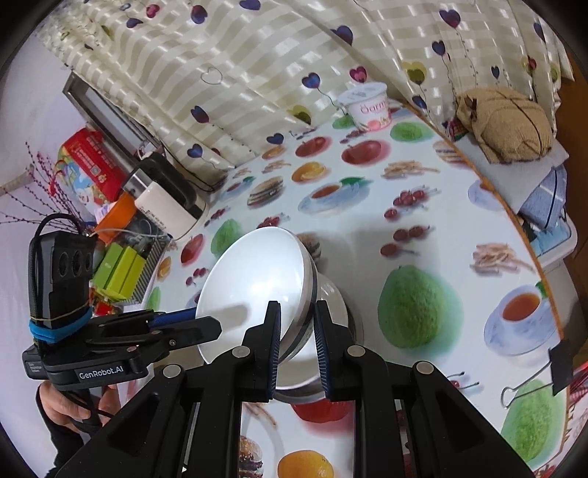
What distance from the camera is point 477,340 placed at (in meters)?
0.148

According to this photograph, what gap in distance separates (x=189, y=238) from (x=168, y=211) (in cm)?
9.4

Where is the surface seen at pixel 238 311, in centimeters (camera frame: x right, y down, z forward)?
(-4.8, 5.3, 18.6)

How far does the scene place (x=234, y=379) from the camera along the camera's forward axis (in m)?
0.066

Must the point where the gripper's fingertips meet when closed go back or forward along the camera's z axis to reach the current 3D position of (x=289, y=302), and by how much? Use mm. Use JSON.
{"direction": "forward", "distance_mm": 41}

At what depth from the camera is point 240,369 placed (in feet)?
0.236

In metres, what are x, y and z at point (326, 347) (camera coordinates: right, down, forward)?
(0.013, 0.039, 0.083)

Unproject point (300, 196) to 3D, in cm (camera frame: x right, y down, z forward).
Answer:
(1.3, -9.9, 41.0)

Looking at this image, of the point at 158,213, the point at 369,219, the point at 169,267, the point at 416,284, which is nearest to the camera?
the point at 416,284

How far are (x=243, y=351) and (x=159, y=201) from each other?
1.758 ft

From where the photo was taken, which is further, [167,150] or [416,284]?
[167,150]

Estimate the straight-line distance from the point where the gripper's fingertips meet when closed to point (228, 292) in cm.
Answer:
8.4

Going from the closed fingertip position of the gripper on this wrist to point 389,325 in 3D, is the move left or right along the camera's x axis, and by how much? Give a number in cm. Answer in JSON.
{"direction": "right", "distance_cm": 9.7}

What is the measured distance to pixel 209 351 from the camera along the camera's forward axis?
152 mm

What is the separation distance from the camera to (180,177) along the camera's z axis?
452mm

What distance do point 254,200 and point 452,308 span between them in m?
0.428

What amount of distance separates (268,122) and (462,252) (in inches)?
21.71

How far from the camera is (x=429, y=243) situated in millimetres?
232

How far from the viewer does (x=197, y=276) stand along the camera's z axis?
439mm

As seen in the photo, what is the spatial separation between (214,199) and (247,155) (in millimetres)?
173

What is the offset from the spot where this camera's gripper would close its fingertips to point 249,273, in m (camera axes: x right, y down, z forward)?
(-0.039, -0.017, 0.061)

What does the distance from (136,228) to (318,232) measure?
2.145ft

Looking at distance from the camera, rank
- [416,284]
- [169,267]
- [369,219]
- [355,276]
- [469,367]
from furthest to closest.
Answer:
[169,267] → [369,219] → [355,276] → [416,284] → [469,367]

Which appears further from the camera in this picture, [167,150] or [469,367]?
[167,150]

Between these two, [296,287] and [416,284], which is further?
[416,284]

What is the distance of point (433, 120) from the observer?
418 mm

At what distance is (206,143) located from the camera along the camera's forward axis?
0.601 metres
